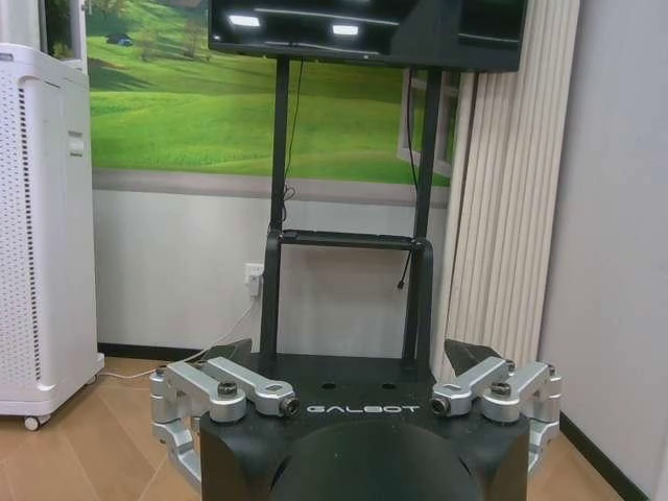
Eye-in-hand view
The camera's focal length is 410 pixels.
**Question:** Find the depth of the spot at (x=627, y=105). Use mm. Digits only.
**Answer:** 1132

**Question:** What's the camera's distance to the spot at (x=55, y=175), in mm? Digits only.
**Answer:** 1129

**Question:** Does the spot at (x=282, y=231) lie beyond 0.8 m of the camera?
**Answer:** Yep

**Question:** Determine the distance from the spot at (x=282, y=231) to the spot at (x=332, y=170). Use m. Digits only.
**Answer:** 0.311

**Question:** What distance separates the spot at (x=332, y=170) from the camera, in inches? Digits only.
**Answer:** 60.2

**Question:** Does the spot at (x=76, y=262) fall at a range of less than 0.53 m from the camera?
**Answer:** Nope

